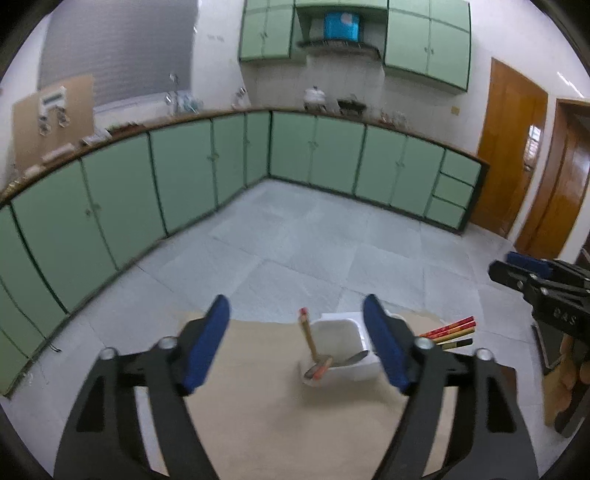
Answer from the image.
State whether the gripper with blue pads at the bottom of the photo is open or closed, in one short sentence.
The gripper is open.
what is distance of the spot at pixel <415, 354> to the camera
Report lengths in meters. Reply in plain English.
The depth of the spot at pixel <415, 354> is 0.08 m.
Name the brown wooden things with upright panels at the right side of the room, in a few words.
Wooden doors
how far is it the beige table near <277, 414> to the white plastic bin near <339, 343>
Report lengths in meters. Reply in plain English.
Measured in 3D, the distance from the beige table near <277, 414> to the white plastic bin near <339, 343> is 0.16 m.
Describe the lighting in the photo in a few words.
Bright, even indoor lighting
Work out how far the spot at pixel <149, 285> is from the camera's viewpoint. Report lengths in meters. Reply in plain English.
The camera is separated from the spot at pixel <149, 285> by 1.05 m.
